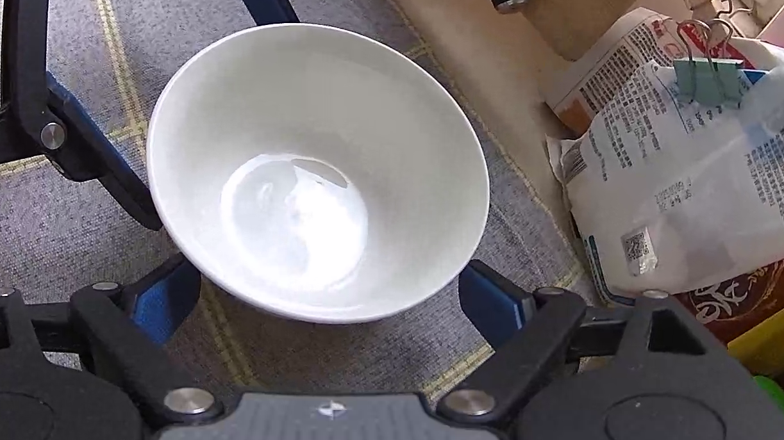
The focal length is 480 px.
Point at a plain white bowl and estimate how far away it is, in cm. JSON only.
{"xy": [316, 173], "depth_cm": 16.9}
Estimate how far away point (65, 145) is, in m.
0.118
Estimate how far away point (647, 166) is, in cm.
17.6
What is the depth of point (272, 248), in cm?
15.1
